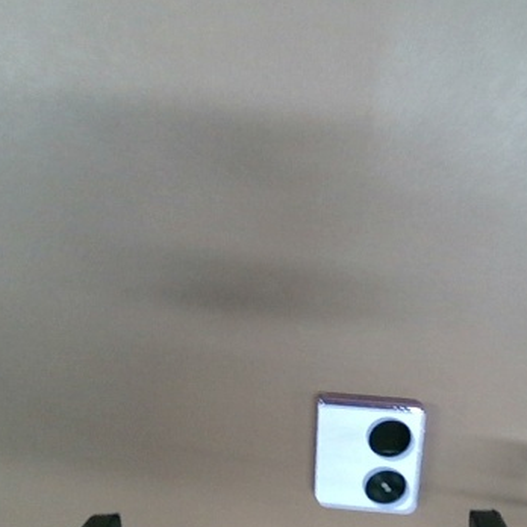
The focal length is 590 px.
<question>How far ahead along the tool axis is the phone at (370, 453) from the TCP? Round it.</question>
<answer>25 centimeters</answer>
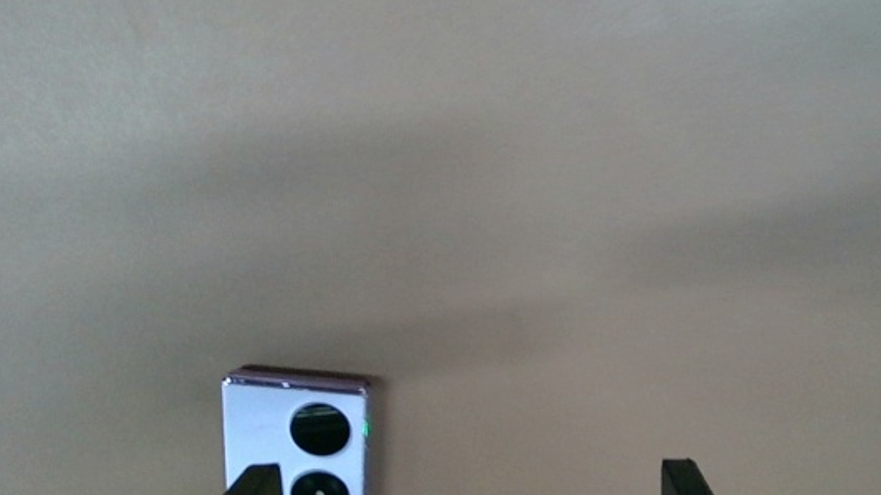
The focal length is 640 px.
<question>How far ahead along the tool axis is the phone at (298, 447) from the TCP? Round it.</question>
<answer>15 centimeters</answer>
